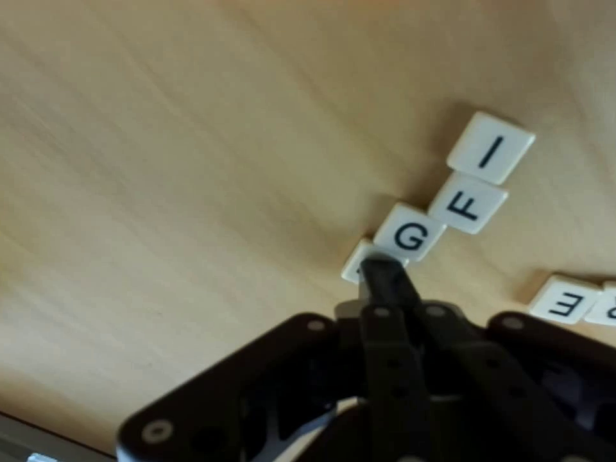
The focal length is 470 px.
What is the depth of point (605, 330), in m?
0.19
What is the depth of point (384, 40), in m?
0.13
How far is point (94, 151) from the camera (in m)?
0.15
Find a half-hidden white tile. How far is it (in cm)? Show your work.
Pixel: (566, 297)
Endpoints: (538, 293), (591, 307)
Span in the image = sqrt((591 - 538)**2 + (307 - 293)**2) = 55 px
True span ~ 2.0 cm
Depth = focal length * true span / span in the image = 470 * 2.0 / 55 = 17.1 cm
